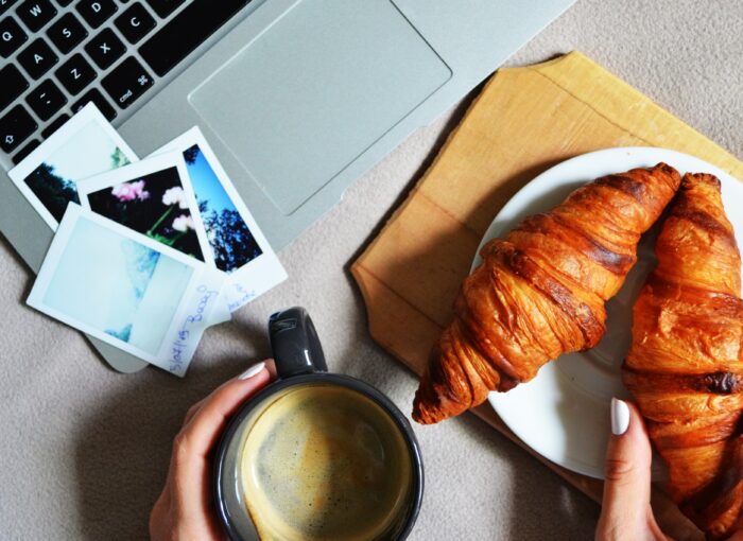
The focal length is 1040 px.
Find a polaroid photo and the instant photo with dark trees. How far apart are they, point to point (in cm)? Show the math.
Polaroid photo: at (126, 289), depth ≈ 51.6 cm
Instant photo with dark trees: at (220, 215), depth ≈ 51.3 cm
Offset in the image plane ≈ 5.9 cm
Depth offset = 51.6 - 51.3 = 0.3 cm
Distance = sqrt(offset in the image plane^2 + depth offset^2) = sqrt(5.9^2 + 0.3^2) = 5.9 cm
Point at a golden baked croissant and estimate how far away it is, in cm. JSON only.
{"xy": [542, 291], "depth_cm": 45.3}
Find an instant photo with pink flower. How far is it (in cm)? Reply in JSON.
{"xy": [151, 203], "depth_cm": 51.5}
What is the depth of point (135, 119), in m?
0.502
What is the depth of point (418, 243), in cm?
51.6
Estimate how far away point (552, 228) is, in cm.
46.1
